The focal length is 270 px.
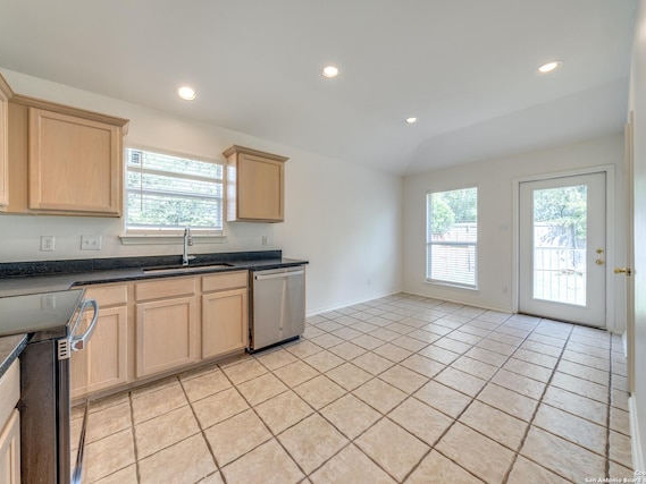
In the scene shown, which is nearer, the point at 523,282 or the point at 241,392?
the point at 241,392

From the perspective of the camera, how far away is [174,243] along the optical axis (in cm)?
275

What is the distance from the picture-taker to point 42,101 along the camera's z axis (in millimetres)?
1856

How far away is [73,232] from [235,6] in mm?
2201

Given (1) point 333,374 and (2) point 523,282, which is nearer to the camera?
(1) point 333,374

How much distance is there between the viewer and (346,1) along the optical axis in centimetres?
178

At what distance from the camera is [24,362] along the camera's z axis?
0.91 metres

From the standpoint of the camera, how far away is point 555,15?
187 cm

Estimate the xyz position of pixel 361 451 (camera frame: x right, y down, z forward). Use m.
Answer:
(0.22, 1.19, 1.52)

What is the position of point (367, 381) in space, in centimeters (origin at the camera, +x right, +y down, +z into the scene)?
(36, 116, 222)

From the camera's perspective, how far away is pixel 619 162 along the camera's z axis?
329 centimetres

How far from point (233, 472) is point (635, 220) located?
9.47ft

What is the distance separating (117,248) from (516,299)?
5.12 meters

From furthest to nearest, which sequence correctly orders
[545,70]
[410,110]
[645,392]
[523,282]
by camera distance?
[523,282] > [410,110] > [545,70] > [645,392]

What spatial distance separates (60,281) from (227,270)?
1.14 meters

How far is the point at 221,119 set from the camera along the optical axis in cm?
295

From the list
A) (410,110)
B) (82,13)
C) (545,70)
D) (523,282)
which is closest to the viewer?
(82,13)

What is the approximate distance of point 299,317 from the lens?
9.88ft

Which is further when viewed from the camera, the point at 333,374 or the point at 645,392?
the point at 333,374

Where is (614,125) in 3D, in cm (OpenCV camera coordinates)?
(338, -136, 316)

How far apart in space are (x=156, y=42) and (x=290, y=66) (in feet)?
3.48

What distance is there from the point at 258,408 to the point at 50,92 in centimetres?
301

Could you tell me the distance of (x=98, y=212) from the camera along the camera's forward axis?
2.12 m
